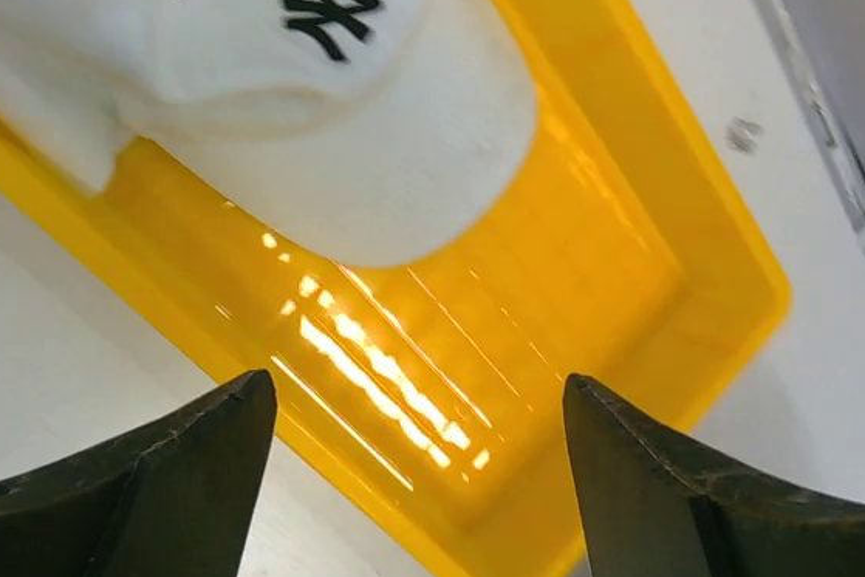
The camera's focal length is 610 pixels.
[INFO] end effector lateral offset to the white cap @ column 265, row 84: Left 0.060 m.
